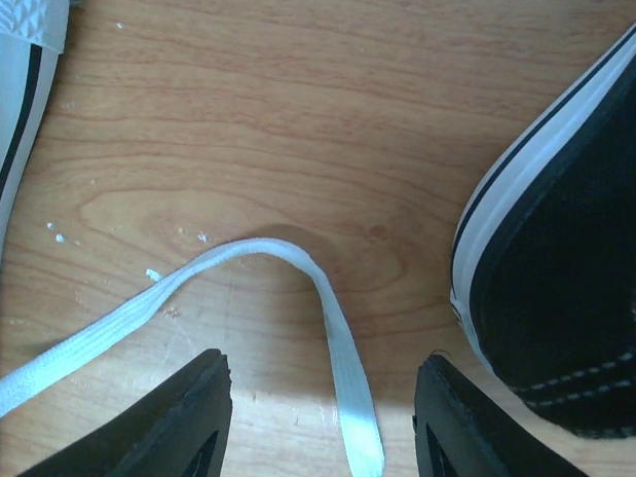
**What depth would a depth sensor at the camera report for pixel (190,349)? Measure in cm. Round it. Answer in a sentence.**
From where the picture was taken, pixel (190,349) is about 13cm away.

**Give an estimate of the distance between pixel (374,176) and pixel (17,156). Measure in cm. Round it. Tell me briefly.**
Between pixel (374,176) and pixel (17,156), the distance is 11cm.

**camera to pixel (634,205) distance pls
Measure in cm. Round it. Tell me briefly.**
Along the camera's viewing axis, pixel (634,205) is 8cm out.

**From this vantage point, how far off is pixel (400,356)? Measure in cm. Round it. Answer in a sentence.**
From the look of it, pixel (400,356) is 12cm from the camera.

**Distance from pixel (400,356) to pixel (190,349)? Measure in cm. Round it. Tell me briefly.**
Between pixel (190,349) and pixel (400,356), the distance is 6cm.

